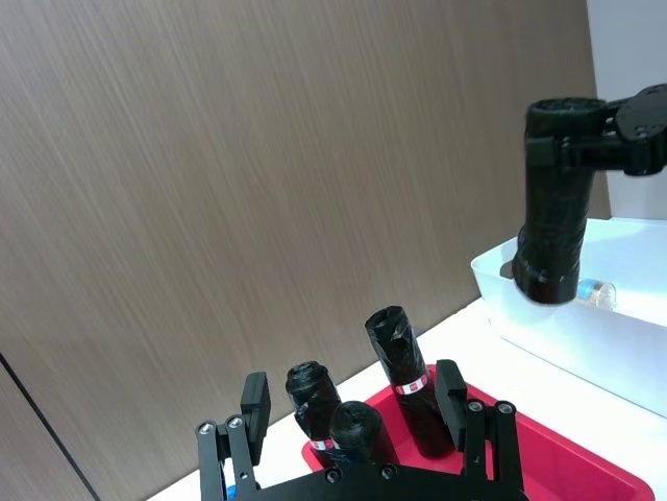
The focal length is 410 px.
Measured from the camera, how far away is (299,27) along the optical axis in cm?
51.9

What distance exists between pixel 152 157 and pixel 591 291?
582 mm

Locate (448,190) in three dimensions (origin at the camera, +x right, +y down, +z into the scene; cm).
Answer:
(18.0, -8.7, 65.3)

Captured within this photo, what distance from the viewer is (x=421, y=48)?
0.597 meters

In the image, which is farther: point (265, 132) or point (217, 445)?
point (265, 132)

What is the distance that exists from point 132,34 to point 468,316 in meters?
0.603

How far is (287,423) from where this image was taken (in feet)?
1.880

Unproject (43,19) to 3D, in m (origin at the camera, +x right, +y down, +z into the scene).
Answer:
(-0.295, -0.228, 0.411)

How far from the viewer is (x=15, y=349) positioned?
0.434 m

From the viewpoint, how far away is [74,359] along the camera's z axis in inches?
18.05

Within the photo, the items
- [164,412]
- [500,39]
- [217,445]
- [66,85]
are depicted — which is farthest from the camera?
[500,39]

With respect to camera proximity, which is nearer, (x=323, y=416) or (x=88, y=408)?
(x=323, y=416)

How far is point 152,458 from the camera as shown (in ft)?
1.668

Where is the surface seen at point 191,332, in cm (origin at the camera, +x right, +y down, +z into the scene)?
(-18.0, 10.9, 51.1)

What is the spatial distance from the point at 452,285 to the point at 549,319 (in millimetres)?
223

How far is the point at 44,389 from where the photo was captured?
0.449 metres

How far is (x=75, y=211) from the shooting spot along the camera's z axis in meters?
0.443

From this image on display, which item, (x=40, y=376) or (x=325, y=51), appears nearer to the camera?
(x=40, y=376)

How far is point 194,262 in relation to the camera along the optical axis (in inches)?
19.80

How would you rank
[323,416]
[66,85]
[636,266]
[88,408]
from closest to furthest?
[323,416]
[66,85]
[88,408]
[636,266]

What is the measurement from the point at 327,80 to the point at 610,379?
1.587 feet

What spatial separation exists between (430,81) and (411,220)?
0.686 feet

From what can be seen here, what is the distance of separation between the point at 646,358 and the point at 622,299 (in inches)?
9.34
